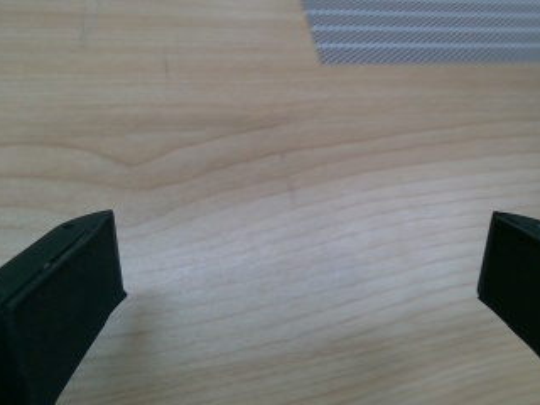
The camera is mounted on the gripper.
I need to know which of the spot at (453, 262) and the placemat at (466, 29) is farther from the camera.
the placemat at (466, 29)
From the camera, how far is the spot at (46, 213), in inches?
5.2 in
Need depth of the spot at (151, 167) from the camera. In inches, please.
5.8 in
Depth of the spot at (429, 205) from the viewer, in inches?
6.3 in
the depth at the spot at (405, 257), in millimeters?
146 mm
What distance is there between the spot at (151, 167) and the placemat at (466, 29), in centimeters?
18.4 cm
